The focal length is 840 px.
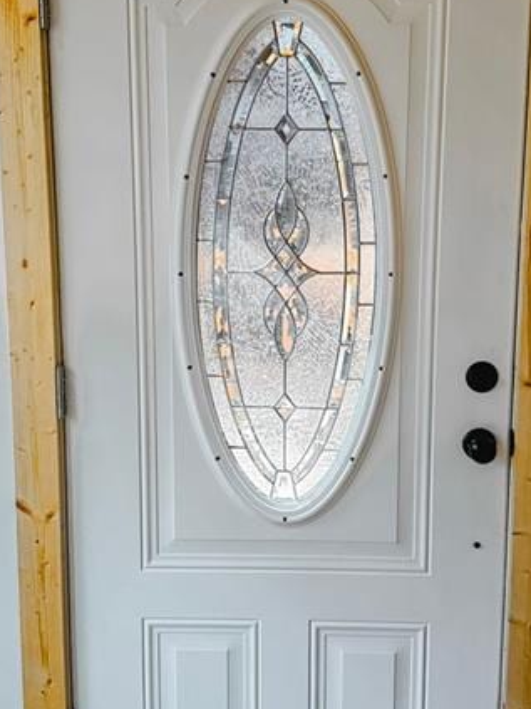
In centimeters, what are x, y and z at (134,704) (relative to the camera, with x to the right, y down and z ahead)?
(-27, 72, 175)

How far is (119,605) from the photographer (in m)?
1.71

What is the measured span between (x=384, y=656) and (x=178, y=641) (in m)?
0.42

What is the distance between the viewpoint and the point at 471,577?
166 cm

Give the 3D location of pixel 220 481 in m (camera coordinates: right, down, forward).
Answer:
(-0.09, 0.25, 1.65)

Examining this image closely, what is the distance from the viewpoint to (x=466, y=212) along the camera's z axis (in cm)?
153

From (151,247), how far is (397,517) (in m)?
0.71

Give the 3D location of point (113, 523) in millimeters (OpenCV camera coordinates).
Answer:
(-301, 334, 1683)

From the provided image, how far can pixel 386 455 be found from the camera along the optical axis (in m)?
1.63

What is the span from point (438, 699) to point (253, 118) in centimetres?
120

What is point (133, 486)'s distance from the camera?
167 centimetres

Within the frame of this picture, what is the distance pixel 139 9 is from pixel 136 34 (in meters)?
0.04

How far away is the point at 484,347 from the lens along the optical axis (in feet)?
5.18

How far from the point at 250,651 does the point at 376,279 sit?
2.61 ft

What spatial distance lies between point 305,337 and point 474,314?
0.32 metres

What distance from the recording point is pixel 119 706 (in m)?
1.75

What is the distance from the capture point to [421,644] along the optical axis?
1.70 metres

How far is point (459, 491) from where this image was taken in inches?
64.2
